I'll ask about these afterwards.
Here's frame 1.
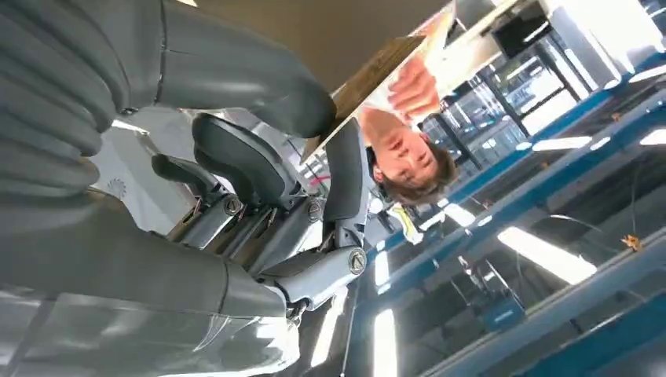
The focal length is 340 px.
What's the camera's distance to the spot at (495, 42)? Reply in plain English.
It's roughly 2.69 m from the lens.
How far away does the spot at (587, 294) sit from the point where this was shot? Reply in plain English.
Somewhere near 2.12 m.
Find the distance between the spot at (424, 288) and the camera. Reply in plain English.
I'd estimate 4.17 m.
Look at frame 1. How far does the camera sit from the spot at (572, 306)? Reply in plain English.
Close to 2.13 m.
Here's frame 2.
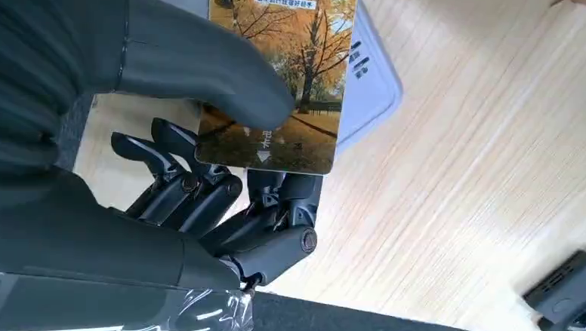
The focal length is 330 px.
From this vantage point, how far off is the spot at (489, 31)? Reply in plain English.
Estimated at 0.19 m.
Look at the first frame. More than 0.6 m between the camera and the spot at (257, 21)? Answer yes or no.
no
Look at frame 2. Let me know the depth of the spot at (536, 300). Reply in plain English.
Maybe 0.32 m.
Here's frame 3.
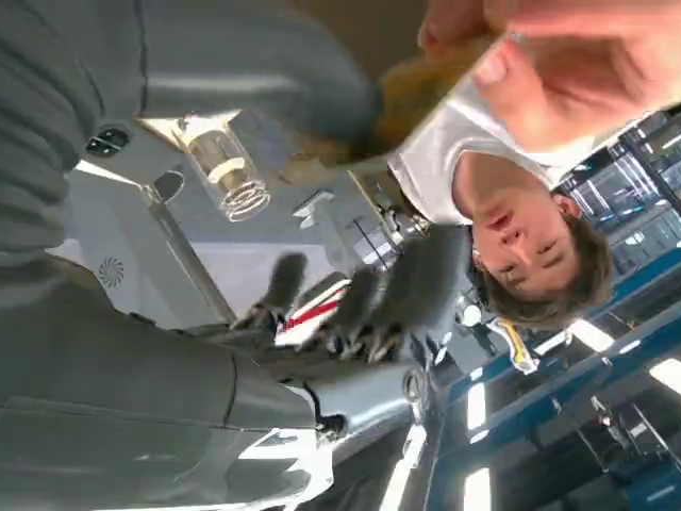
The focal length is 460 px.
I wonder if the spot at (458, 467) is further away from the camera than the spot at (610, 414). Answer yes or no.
yes
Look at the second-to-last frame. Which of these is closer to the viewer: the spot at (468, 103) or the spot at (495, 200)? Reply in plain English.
The spot at (468, 103) is nearer.
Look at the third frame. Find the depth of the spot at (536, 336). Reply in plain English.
Close to 2.01 m.
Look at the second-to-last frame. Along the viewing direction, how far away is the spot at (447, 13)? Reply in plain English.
I'd say 0.18 m.
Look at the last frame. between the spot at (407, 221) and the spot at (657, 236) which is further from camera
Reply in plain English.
The spot at (657, 236) is farther.
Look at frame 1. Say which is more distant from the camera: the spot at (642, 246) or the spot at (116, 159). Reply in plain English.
The spot at (642, 246) is the farther one.
